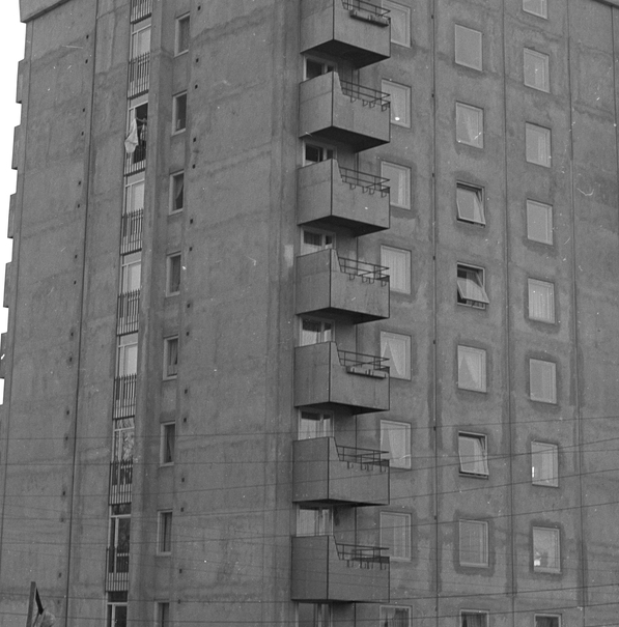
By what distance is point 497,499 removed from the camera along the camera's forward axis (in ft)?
184

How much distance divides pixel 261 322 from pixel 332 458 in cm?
513

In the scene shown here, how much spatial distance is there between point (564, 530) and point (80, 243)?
21.8 metres

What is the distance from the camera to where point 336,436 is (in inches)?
2018

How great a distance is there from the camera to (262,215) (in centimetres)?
5121

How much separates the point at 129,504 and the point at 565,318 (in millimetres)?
19038

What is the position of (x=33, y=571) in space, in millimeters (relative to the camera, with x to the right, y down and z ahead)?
(-10640, 9955, 57312)

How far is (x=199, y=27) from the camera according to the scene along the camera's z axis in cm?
5509

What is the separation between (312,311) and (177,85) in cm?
1117

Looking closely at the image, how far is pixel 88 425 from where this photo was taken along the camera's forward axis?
183ft

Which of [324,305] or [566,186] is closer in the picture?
[324,305]

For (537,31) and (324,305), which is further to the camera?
(537,31)

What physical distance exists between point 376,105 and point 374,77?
1.98 m

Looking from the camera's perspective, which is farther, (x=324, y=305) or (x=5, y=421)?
(x=5, y=421)

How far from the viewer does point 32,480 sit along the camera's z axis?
58582 millimetres

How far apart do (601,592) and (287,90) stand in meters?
23.1

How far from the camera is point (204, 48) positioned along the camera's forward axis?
54.7m

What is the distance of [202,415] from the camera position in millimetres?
51795

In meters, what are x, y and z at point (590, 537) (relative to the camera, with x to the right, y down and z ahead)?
(10.84, 8.64, 58.89)

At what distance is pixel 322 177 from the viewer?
51.1m

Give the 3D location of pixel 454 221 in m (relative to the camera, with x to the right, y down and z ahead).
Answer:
(5.50, -3.51, 56.68)
